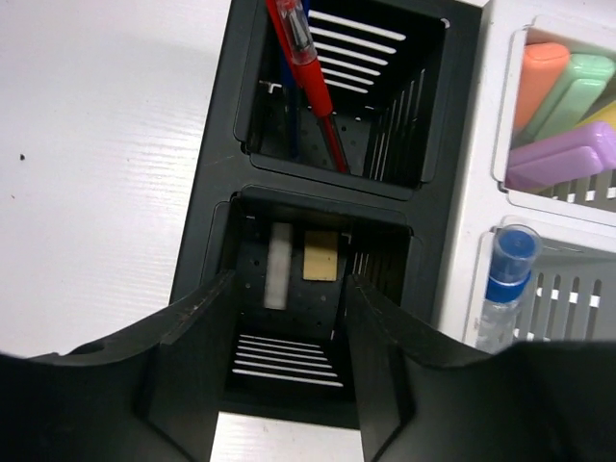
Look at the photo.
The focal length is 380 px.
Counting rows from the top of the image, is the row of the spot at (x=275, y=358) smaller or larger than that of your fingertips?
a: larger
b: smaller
a: larger

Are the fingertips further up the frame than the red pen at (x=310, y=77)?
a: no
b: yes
a: no

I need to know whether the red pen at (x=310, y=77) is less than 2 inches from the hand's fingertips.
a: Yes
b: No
b: No

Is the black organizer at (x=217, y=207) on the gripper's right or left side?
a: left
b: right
a: left

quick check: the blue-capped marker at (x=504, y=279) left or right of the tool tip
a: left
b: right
b: right

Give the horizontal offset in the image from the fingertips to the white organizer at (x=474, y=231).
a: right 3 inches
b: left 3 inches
a: right 3 inches

